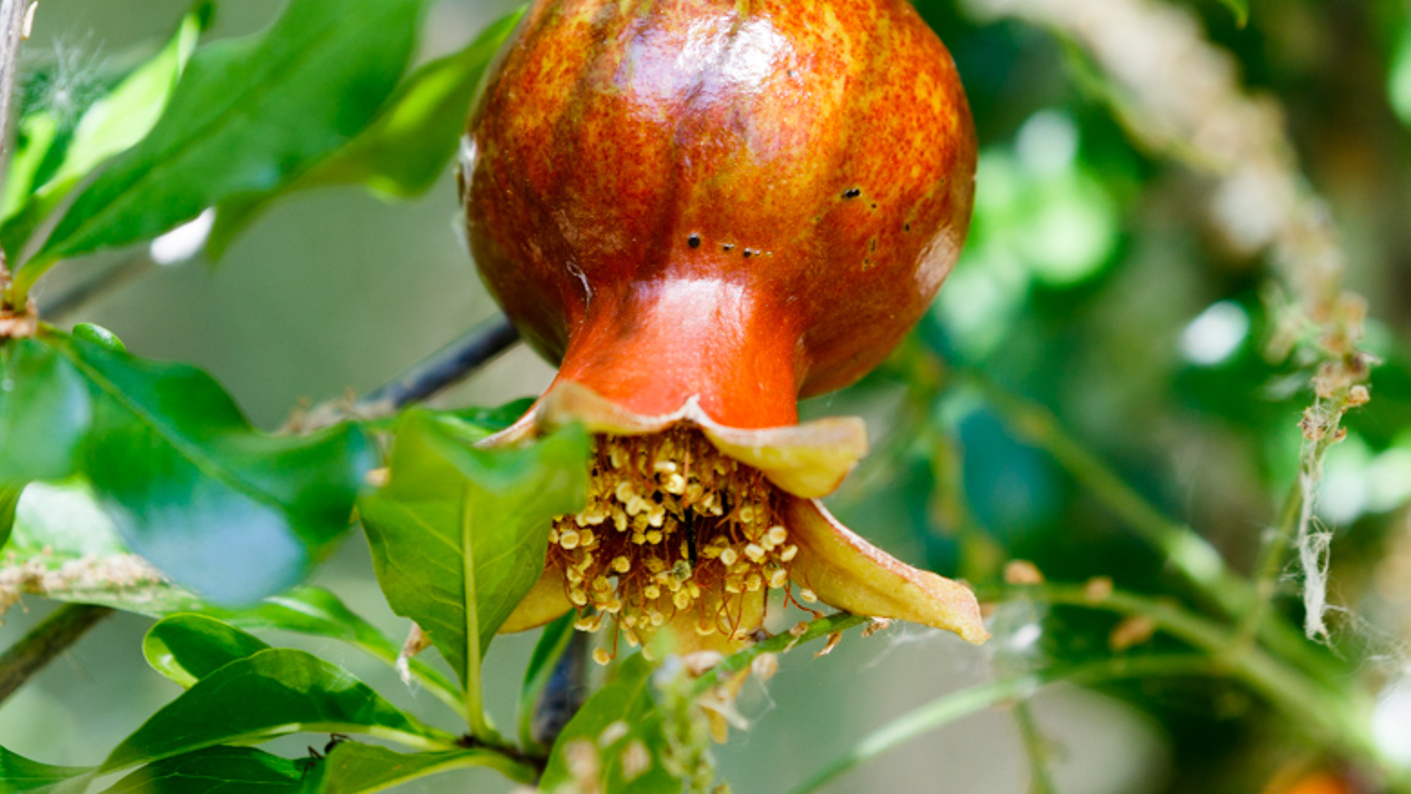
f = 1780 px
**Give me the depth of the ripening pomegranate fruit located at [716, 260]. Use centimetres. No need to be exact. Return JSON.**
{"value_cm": 17}

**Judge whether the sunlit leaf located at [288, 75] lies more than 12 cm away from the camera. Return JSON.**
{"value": true}

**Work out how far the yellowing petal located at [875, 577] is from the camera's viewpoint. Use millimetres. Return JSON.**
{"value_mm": 160}

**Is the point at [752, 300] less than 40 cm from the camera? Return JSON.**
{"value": true}

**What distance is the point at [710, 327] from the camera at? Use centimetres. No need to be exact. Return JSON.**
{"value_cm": 17}

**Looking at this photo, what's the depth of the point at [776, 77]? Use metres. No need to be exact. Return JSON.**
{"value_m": 0.17}

